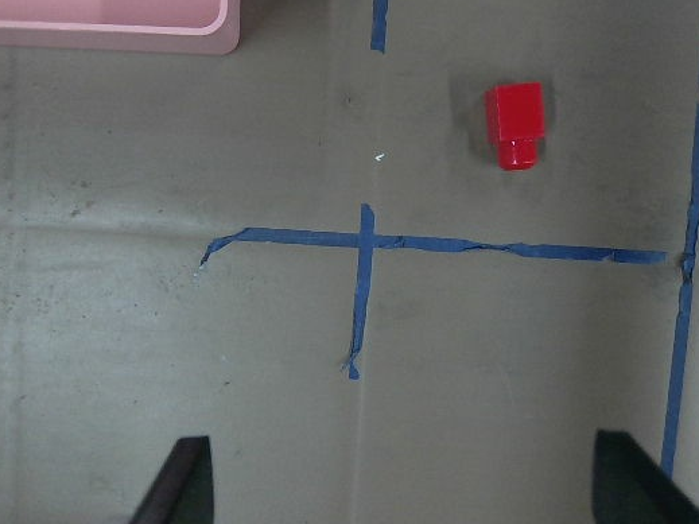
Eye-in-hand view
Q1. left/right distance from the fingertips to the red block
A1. 3.7 inches right

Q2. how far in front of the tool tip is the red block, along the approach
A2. 10.6 inches

